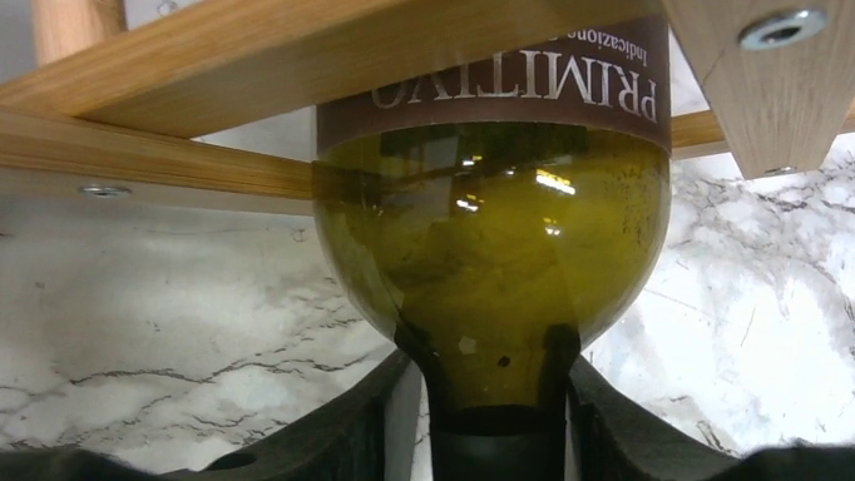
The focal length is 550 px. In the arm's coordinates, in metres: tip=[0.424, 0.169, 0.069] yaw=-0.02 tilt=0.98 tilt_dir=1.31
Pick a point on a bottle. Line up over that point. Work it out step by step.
Bottle: pixel (493, 163)
Spot straight below the gripper: (490, 357)
Error right in the image ≈ -0.017 m
Error up in the image ≈ 0.037 m
Image right, in the arm's axes = (cos(yaw), sin(yaw)) = (cos(-0.02), sin(-0.02)) = (1.000, -0.020)
Image up, in the arm's axes = (-sin(yaw), cos(yaw)) = (0.020, 1.000)
Move = error right · image right + error up · image up = -0.017 · (1.000, -0.020) + 0.037 · (0.020, 1.000) = (-0.016, 0.037) m
New position = tip + move = (0.424, 0.169) + (-0.016, 0.037) = (0.408, 0.206) m
Distance to move = √((-0.016)² + 0.037²) = 0.040 m
Lined up to begin with (within 0.02 m)? 0.040 ≥ 0.02, so no
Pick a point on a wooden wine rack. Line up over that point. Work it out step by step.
Wooden wine rack: pixel (268, 50)
Spot straight below the gripper: (490, 357)
Error right in the image ≈ -0.051 m
Error up in the image ≈ 0.044 m
Image right, in the arm's axes = (cos(yaw), sin(yaw)) = (cos(-0.02), sin(-0.02)) = (1.000, -0.020)
Image up, in the arm's axes = (-sin(yaw), cos(yaw)) = (0.020, 1.000)
Move = error right · image right + error up · image up = -0.051 · (1.000, -0.020) + 0.044 · (0.020, 1.000) = (-0.050, 0.045) m
New position = tip + move = (0.424, 0.169) + (-0.050, 0.045) = (0.374, 0.214) m
Distance to move = √((-0.050)² + 0.045²) = 0.067 m
Lined up to begin with (within 0.02 m)? 0.067 ≥ 0.02, so no
